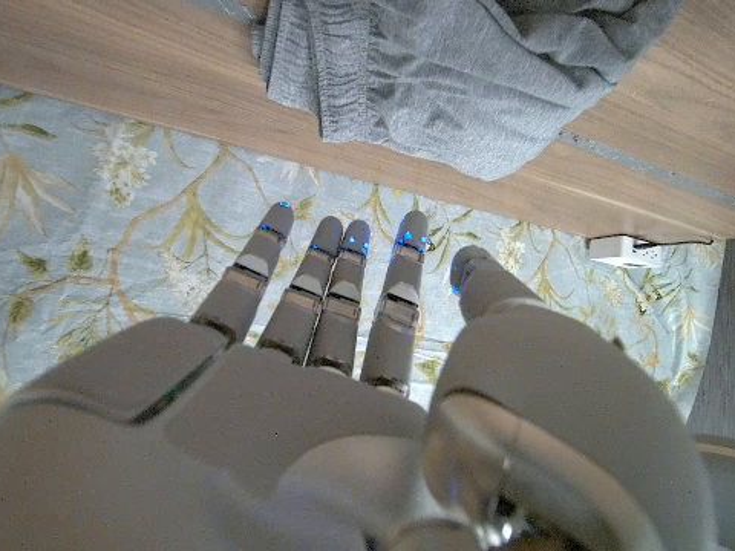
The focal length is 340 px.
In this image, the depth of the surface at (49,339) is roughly 41.5cm.
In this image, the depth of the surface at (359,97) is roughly 29.6cm.
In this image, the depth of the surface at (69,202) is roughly 43.1cm.
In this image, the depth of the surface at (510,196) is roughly 59.5cm.
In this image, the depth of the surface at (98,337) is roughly 43.3cm.
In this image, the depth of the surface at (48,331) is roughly 41.4cm.
